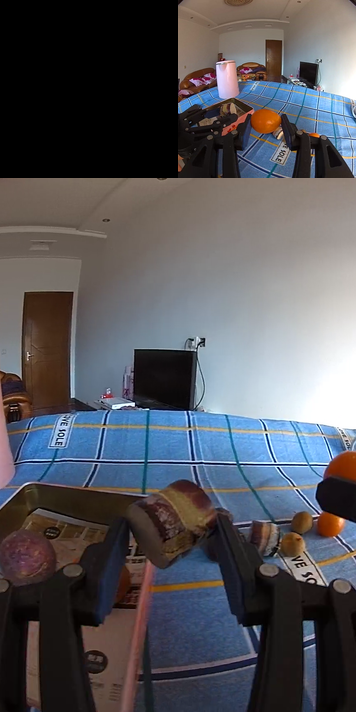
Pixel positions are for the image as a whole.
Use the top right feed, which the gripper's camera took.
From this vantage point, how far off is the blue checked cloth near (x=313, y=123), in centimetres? approx. 25.7 centimetres
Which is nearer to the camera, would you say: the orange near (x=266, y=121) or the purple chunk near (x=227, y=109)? the orange
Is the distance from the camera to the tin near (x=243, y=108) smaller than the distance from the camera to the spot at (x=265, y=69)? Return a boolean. true
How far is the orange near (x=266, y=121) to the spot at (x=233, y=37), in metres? approx. 4.844 metres
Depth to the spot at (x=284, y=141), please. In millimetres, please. approx. 196 millimetres
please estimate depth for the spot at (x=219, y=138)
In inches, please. approx. 2.4 inches
